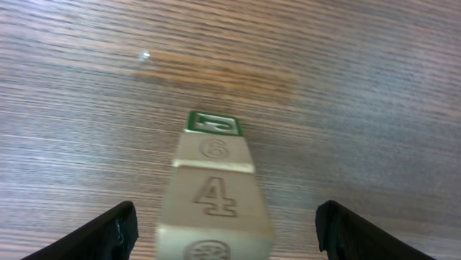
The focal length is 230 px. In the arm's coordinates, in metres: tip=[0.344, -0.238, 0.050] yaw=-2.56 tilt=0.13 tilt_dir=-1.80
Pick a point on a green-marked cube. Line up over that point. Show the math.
Green-marked cube: at (209, 123)
Spot straight below the gripper: (221, 149)
Error right in the picture ~ -0.008 m
Error up in the picture ~ 0.023 m
Picture right, in the arm's axes = (cos(yaw), sin(yaw)) = (cos(-2.56), sin(-2.56)) = (-0.836, -0.549)
Picture up, in the arm's axes = (-sin(yaw), cos(yaw)) = (0.549, -0.836)
Move = error right * picture right + error up * picture up = -0.008 * (-0.836, -0.549) + 0.023 * (0.549, -0.836) = (0.019, -0.015) m
Goal = tip + move = (0.344, -0.238) + (0.019, -0.015) = (0.363, -0.253) m
Length of the move = sqrt(0.019**2 + (-0.015)**2) = 0.024 m
Already lined up (within 0.02 m)? 0.024 >= 0.02, so no
